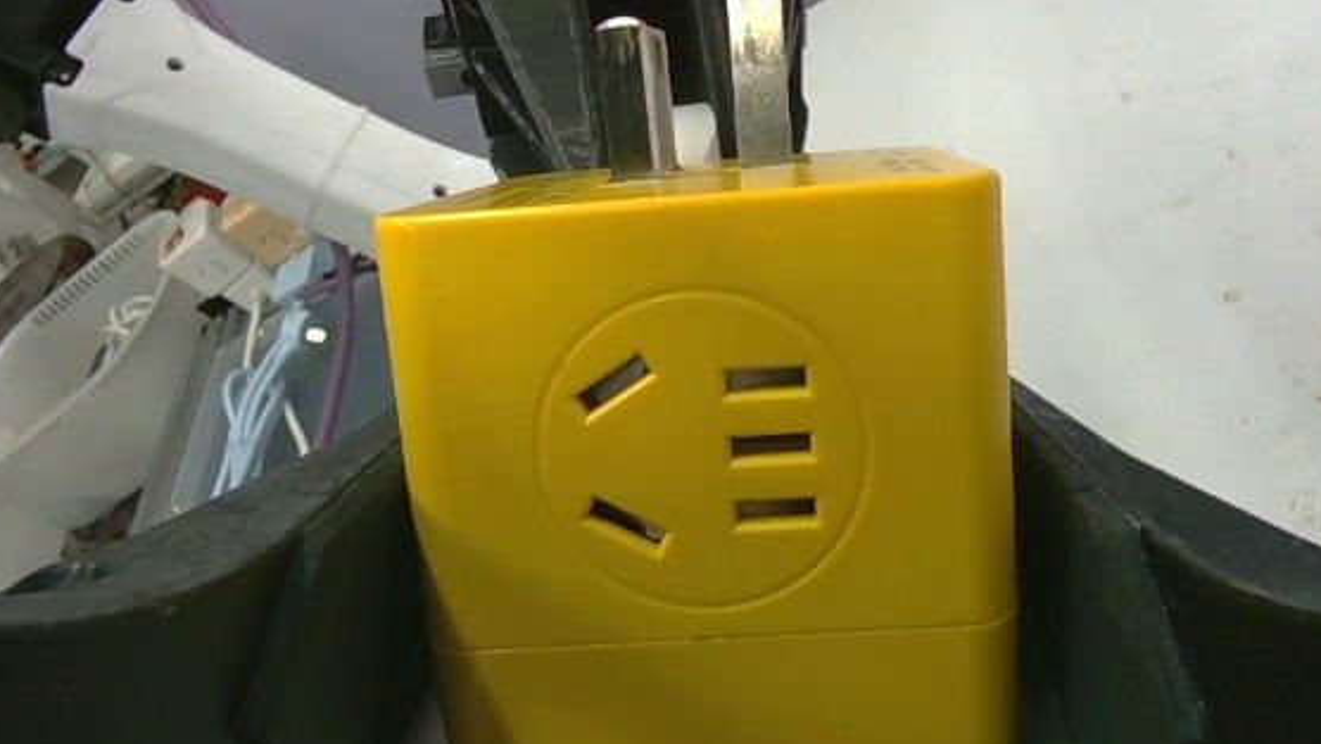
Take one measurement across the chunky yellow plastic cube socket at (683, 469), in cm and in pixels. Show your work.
Physical size ≈ 5.6 cm
Endpoints: (408, 485), (1008, 452)
Size in the image = √((1008 − 408)² + (485 − 452)²) = 601 px
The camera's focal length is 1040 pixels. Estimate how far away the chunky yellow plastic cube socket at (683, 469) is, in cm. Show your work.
Distance = focal length × physical size ÷ size in the image = 1040 × 5.6 ÷ 601 = 9.7 cm
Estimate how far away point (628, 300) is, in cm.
9.3
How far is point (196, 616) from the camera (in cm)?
6.5
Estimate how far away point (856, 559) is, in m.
0.10
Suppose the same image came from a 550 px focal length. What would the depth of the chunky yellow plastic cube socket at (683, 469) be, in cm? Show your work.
Distance = focal length × physical size ÷ size in the image = 550 × 5.6 ÷ 601 = 5.1 cm
